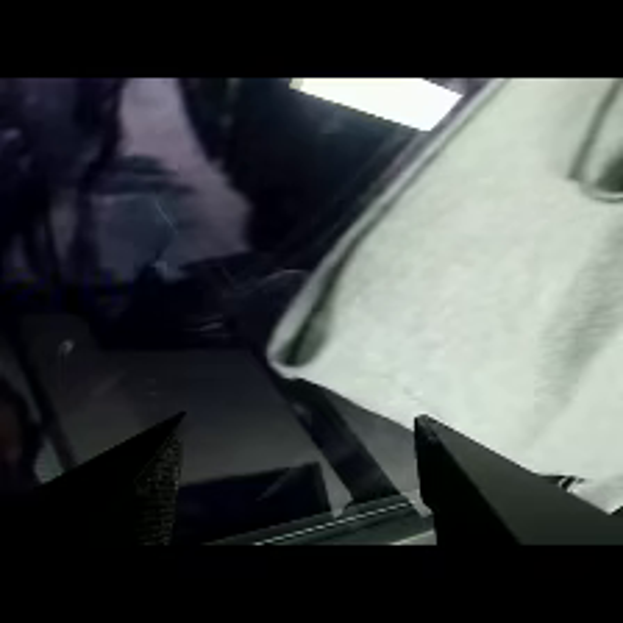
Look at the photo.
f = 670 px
I want to know how far the point at (268, 368) is from the camera. A rough figure will do. Write numbers in words.
two hundred forty millimetres

How long would a straight line from the point at (182, 229) to the point at (257, 382) be? A rough figure will do. Write numbers in words.
seventy-eight millimetres

dist the point at (296, 243) to the point at (112, 265)? A rough figure will do. Write numbers in words.
sixty millimetres

Tell me the distance from the camera to the point at (196, 251). A rough figure will do. Write numbers in words.
one hundred eighty-eight millimetres

Tell me how far into the scene the point at (296, 243) sits, measured from the camera. A rough figure will do. Write numbers in words.
two hundred ten millimetres

How far is the point at (182, 229) from where the picture was taken? A rough figure will do. Write numbers in words.
one hundred eighty-two millimetres

What distance separates the point at (257, 382) from the camera? A rough figure will do. Write numbers in words.
two hundred forty-one millimetres

